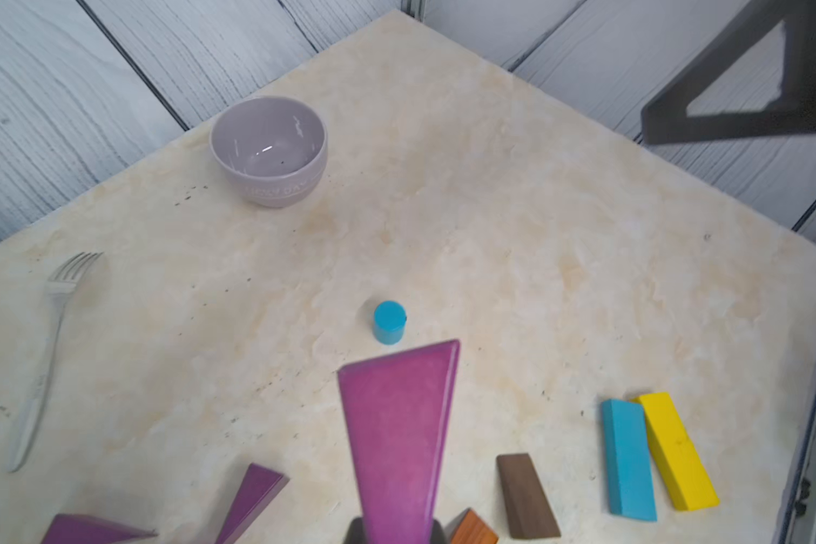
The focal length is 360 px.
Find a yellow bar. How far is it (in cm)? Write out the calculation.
Location: (676, 457)
Opposite edges: (655, 461), (692, 444)
Apparent span = √((692 - 655)² + (461 - 444)²) = 41 px
Physical span ≈ 3.6 cm
Depth = focal length · physical span / apparent span = 360 · 3.6 / 41 = 31.6 cm
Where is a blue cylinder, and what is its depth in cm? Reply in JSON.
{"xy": [388, 320], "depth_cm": 31.6}
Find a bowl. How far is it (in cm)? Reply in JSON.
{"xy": [269, 140], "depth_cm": 39.1}
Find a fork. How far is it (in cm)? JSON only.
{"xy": [64, 280], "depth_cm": 32.6}
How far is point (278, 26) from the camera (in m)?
0.490
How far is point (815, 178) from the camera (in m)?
0.444
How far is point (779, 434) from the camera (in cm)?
33.6
